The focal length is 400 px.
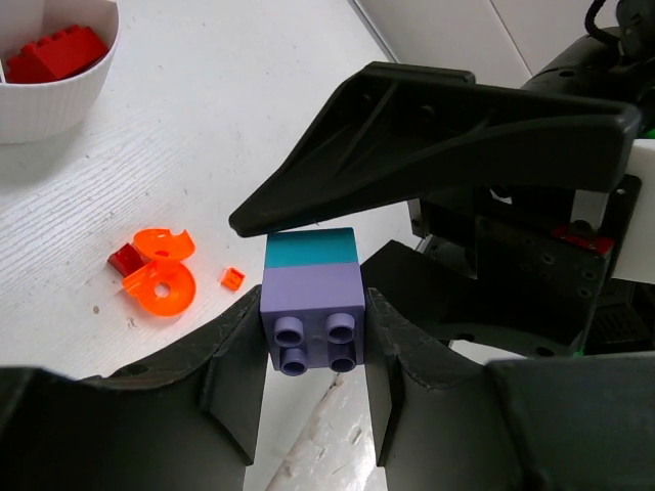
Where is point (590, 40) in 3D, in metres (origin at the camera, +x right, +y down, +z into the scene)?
(0.123, -0.100, 0.188)

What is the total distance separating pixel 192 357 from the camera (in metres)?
0.082

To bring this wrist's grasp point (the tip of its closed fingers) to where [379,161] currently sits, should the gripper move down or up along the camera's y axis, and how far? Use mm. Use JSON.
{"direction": "up", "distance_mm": 47}

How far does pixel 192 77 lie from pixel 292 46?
0.164 metres

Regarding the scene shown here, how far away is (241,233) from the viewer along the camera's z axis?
0.140 m

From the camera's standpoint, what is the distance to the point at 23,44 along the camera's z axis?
0.255 meters

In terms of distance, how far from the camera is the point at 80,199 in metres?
0.315

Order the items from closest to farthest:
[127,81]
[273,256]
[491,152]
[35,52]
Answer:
[491,152]
[273,256]
[35,52]
[127,81]

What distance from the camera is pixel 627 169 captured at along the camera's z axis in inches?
4.95

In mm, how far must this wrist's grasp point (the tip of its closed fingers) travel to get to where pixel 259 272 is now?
257

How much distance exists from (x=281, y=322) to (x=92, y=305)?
0.245 meters

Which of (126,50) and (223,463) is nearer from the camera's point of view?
(223,463)

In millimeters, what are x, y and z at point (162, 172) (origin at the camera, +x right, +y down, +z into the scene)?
(-153, -72, 363)

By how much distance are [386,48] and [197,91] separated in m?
0.389

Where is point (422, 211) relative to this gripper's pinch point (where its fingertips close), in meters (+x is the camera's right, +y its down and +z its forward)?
(0.052, -0.036, 0.053)

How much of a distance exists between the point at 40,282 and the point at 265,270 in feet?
0.788

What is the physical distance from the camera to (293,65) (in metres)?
0.507

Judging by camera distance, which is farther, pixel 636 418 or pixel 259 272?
pixel 259 272

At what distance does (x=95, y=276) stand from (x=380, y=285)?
0.771 feet

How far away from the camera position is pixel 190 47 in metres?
0.418

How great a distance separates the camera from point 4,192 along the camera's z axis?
28.5 cm

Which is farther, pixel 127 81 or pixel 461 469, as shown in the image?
pixel 127 81

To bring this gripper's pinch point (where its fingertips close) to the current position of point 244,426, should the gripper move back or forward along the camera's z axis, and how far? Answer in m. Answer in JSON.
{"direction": "back", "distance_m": 0.045}

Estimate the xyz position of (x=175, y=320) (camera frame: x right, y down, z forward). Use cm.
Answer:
(-13.0, 5.8, 33.5)

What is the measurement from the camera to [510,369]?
3.4 cm

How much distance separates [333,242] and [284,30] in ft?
1.548

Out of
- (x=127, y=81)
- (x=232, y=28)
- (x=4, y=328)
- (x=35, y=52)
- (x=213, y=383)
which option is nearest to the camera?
(x=213, y=383)
